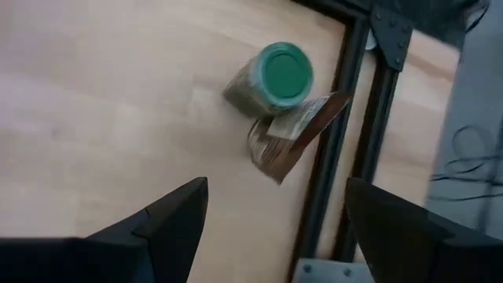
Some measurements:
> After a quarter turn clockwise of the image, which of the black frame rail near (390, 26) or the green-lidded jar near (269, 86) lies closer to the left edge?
The green-lidded jar.
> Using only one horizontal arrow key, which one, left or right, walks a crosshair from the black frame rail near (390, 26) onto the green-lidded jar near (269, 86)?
Left.
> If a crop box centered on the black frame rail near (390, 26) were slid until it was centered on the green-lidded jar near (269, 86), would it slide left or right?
Left.
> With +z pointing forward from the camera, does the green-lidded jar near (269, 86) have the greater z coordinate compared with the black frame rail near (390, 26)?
No.
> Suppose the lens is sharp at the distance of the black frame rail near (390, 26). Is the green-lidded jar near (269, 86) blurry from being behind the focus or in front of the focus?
In front of the focus.
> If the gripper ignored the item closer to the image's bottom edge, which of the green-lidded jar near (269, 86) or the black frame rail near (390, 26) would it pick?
The black frame rail.
